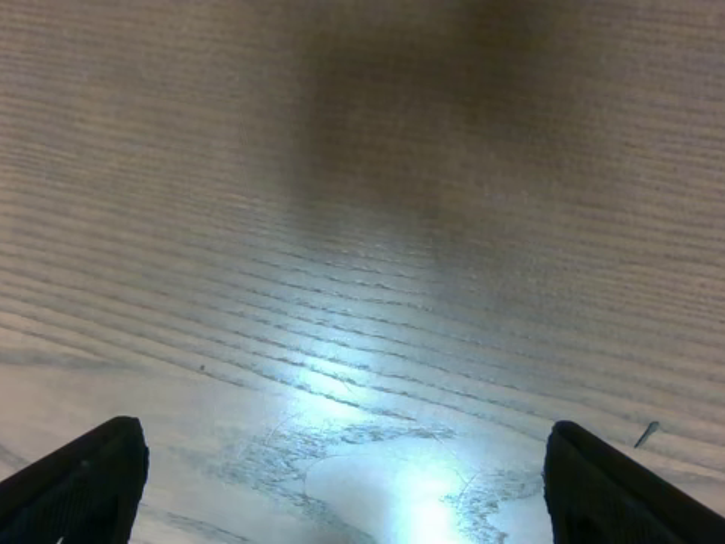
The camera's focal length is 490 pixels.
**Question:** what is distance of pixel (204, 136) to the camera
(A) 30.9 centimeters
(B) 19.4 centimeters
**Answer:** B

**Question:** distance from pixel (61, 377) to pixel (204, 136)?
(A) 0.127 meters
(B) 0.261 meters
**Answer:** A

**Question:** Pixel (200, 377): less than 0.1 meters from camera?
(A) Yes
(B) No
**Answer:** B

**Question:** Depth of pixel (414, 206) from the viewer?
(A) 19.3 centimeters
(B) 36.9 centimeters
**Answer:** A

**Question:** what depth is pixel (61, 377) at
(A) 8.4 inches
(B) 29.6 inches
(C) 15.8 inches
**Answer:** A

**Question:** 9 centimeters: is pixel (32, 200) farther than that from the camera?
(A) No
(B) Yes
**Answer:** B

